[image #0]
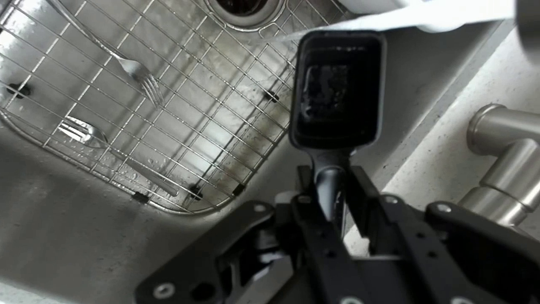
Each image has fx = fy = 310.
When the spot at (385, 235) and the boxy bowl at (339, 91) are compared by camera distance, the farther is the boxy bowl at (339, 91).
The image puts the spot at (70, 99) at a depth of 40.1 cm.
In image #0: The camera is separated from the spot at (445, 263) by 8.3 cm.
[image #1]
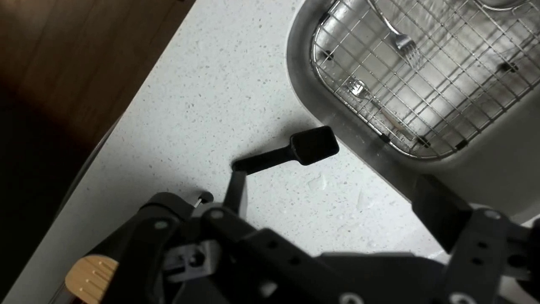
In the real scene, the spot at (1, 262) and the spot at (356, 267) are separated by 148.5 cm, point to point.
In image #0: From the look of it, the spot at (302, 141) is 14.9 cm from the camera.
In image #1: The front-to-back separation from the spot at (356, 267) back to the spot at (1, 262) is 103.9 cm.
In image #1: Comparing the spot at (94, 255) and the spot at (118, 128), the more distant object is the spot at (118, 128).
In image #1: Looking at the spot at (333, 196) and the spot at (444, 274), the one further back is the spot at (333, 196).
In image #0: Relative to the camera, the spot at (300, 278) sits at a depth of 8.7 cm.
